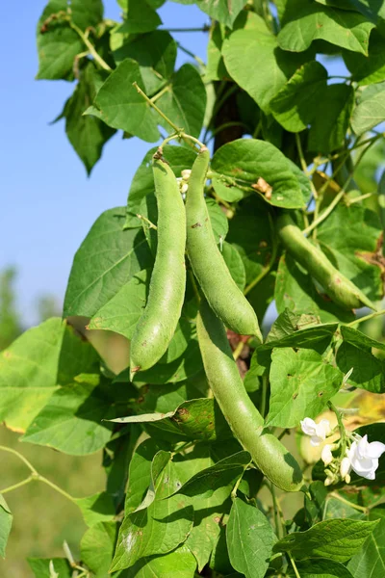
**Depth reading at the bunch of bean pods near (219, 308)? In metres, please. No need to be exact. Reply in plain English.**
Its depth is about 0.50 metres.

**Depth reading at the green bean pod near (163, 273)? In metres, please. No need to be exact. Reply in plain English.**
Its depth is about 0.49 metres.

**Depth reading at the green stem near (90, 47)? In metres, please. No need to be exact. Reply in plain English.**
Its depth is about 0.69 metres.

